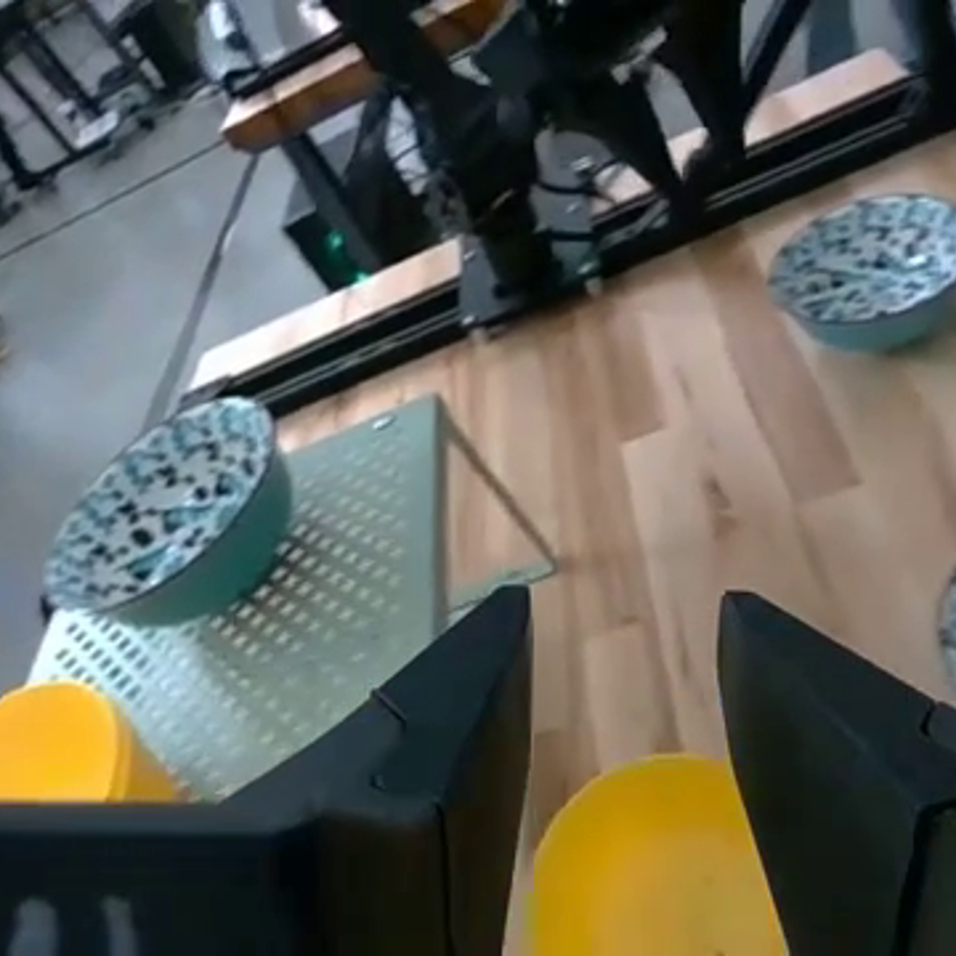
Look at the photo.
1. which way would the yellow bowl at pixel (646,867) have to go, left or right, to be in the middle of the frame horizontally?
left
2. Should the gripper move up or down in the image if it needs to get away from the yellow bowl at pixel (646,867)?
up
